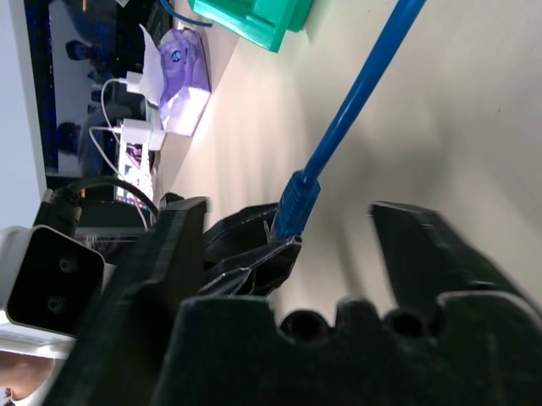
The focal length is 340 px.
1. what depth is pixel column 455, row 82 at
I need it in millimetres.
approx. 135 millimetres
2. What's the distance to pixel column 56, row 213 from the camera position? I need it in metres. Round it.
approx. 0.17 metres
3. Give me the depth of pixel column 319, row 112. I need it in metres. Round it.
approx. 0.22 metres
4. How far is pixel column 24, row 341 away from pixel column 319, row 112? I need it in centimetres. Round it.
approx. 20 centimetres
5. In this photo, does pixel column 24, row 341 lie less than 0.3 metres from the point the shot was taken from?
yep
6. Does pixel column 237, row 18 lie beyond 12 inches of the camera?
nope
